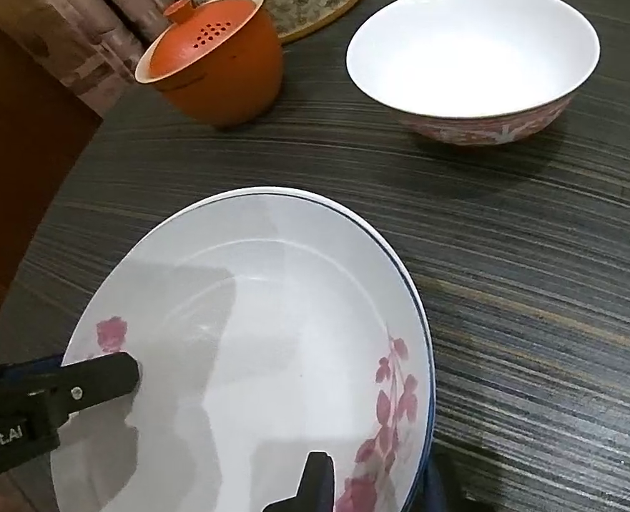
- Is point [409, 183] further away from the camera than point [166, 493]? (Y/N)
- Y.
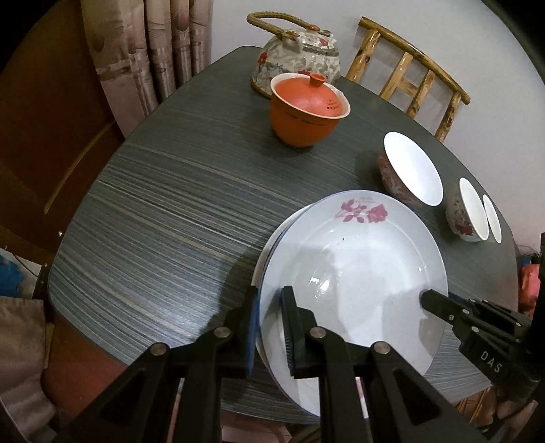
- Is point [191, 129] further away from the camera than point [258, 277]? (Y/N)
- Y.
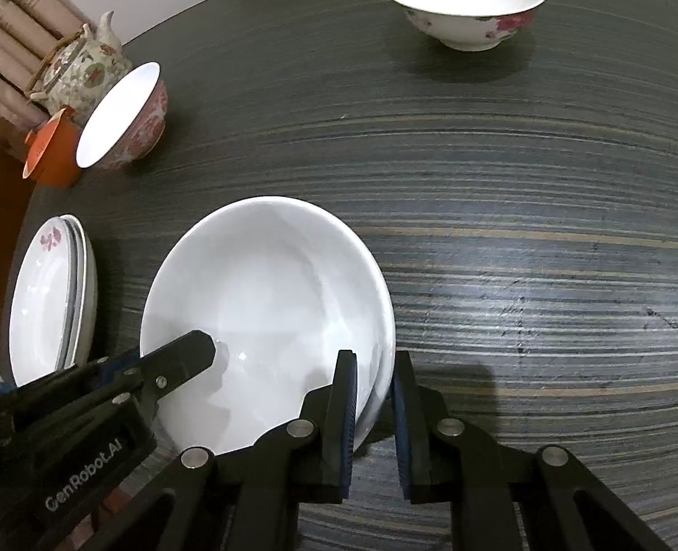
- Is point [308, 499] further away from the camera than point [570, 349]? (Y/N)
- N.
